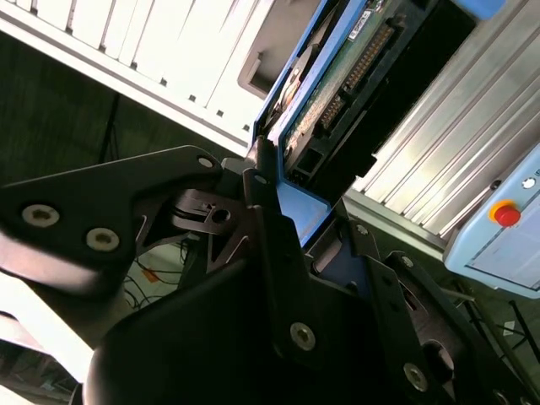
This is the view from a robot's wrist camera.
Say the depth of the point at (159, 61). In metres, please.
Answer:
The camera is separated from the point at (159, 61) by 0.408 metres.
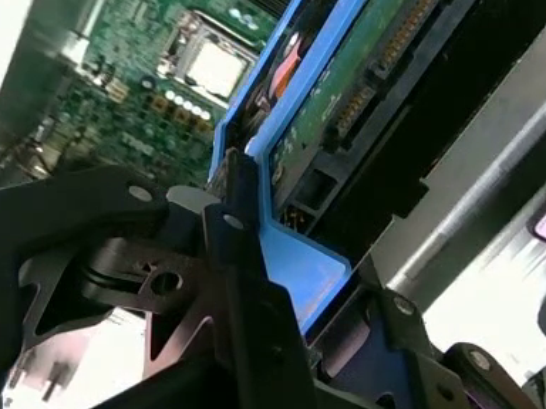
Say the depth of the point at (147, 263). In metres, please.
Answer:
The camera is separated from the point at (147, 263) by 0.106 metres.
